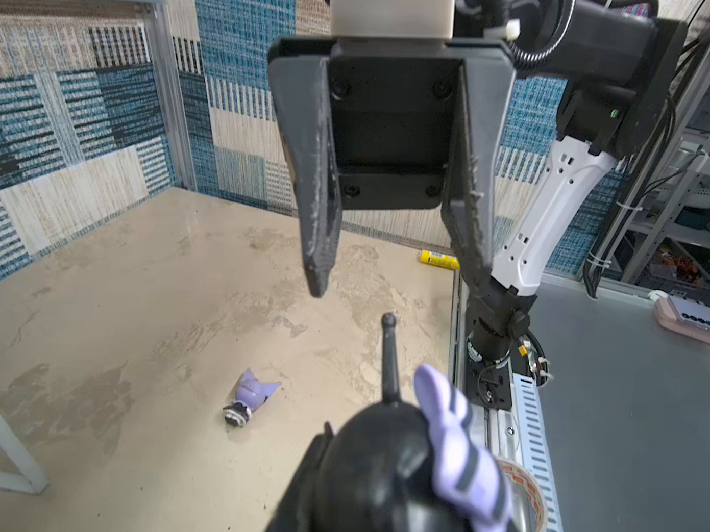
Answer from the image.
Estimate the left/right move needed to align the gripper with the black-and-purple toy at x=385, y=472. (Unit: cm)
Left 0.2 centimetres.
